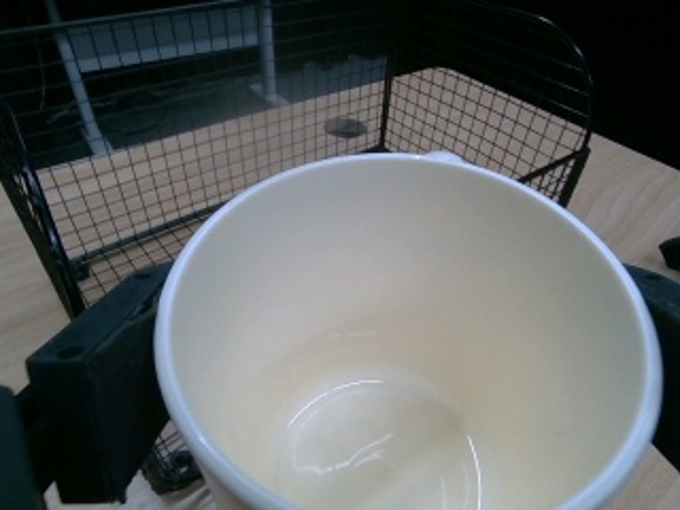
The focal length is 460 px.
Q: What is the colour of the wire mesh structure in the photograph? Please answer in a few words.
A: Black
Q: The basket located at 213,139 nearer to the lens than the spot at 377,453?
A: no
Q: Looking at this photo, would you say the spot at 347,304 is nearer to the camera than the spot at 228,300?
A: no
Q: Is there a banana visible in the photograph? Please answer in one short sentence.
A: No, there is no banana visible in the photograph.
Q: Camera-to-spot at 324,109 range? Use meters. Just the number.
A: 0.568
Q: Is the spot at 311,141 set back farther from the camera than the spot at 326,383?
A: yes
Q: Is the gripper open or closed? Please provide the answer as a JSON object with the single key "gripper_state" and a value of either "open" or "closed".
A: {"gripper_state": "open"}
